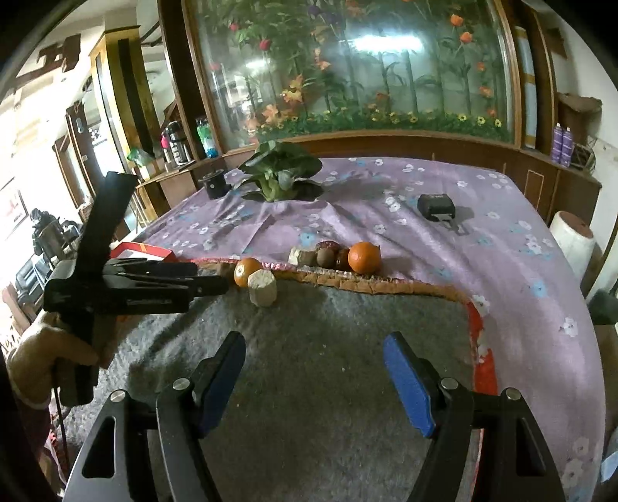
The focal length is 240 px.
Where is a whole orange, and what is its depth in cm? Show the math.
Pixel: (363, 258)
Edge pixels: (348, 258), (381, 258)
Size in the image = 381 - 348 = 33 px
True size ≈ 3.4 cm
Distance from the camera = focal length · true size / size in the image = 240 · 3.4 / 33 = 24.7 cm
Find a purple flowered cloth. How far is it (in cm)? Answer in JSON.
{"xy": [503, 256], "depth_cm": 22.1}
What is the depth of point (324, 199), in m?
0.409
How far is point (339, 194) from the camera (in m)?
0.415
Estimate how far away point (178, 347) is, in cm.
20.8
